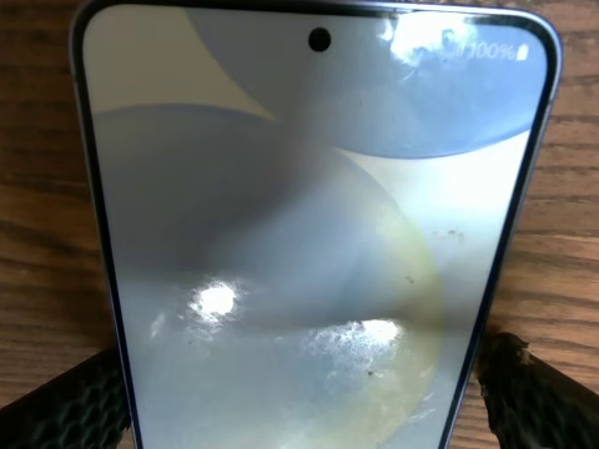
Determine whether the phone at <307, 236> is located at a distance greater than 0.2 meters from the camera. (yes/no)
No.
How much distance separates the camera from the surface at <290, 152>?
6.8 centimeters.
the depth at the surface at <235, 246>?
7.5 centimeters.
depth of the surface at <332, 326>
8.2 centimeters.
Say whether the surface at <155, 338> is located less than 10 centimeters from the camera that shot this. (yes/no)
Yes.
